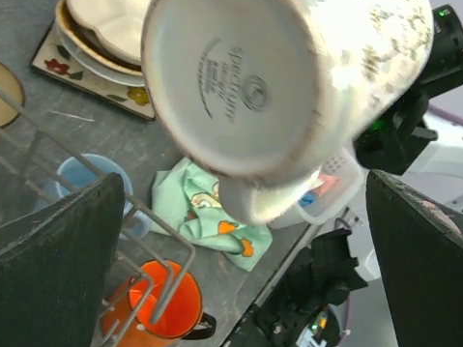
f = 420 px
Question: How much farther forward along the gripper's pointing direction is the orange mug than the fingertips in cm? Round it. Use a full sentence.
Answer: Along the gripper's pointing direction, the orange mug lies ahead of the fingertips by 4 cm.

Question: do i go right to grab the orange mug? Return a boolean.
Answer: False

